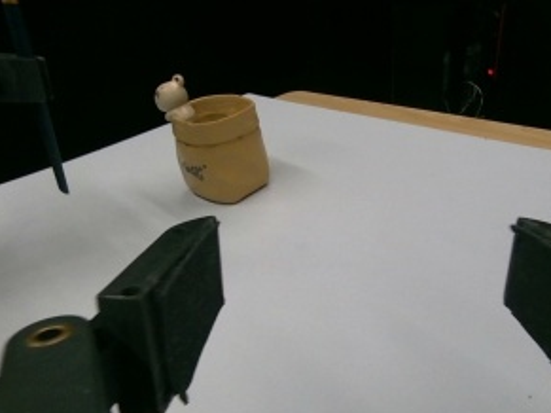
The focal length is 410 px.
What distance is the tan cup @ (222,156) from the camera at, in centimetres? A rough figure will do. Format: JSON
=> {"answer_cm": 34}
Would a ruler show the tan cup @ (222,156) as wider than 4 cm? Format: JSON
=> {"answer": true}
